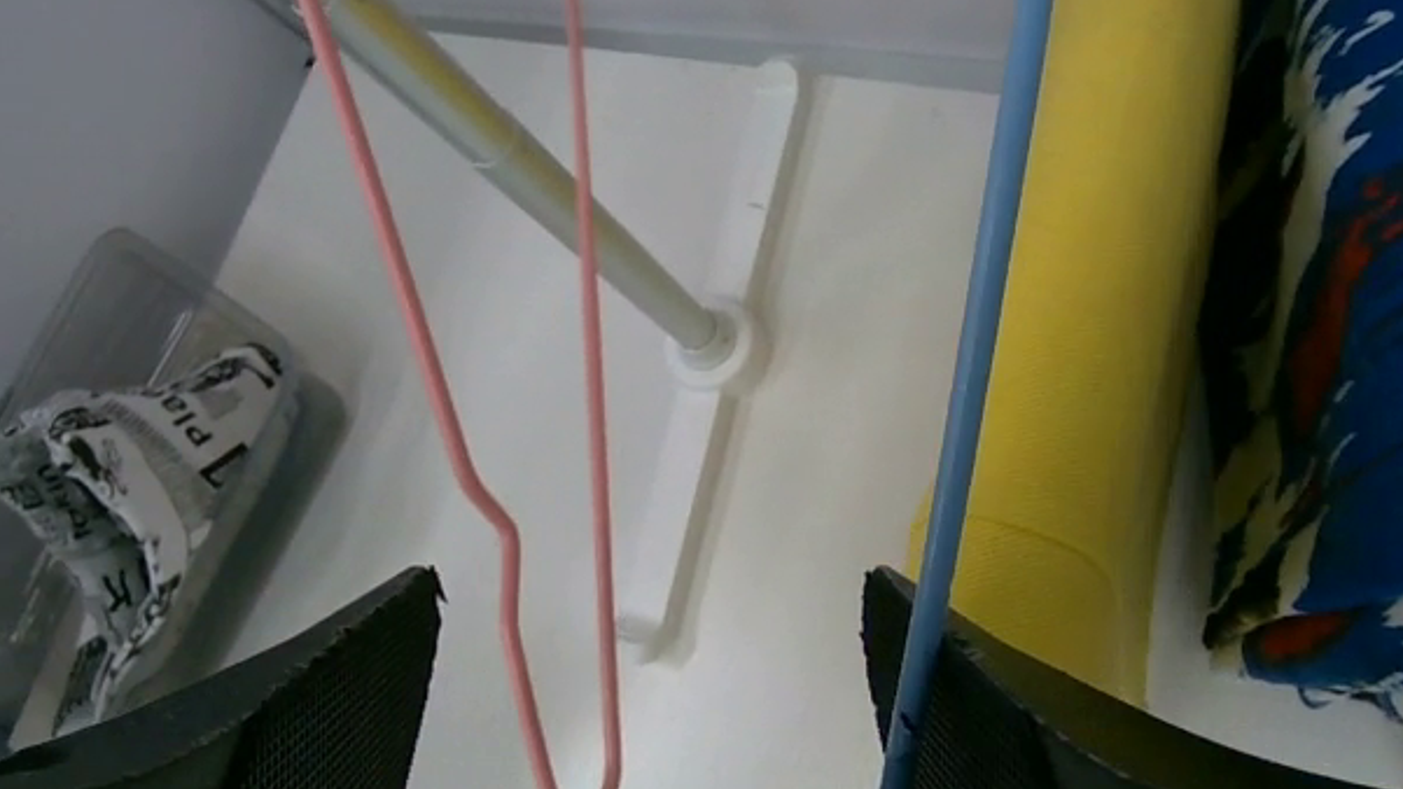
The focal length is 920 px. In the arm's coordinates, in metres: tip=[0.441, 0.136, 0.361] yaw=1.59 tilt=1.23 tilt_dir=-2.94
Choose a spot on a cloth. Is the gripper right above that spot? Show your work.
Cloth: at (1308, 309)
Where the gripper would land: (972, 690)
Error right in the picture ≈ 0.117 m
Error up in the picture ≈ 0.070 m
Picture right, in the arm's axes = (cos(yaw), sin(yaw)) = (cos(1.59), sin(1.59)) = (-0.019, 1.000)
Picture up, in the arm's axes = (-sin(yaw), cos(yaw)) = (-1.000, -0.019)
Move = error right × picture right + error up × picture up = 0.117 × (-0.019, 1.000) + 0.070 × (-1.000, -0.019) = (-0.072, 0.116) m
Target = tip + move = (0.441, 0.136) + (-0.072, 0.116) = (0.369, 0.252) m
Distance to move = √((-0.072)² + 0.116²) = 0.137 m
Lined up (within 0.02 m)? 0.137 ≥ 0.02, so no
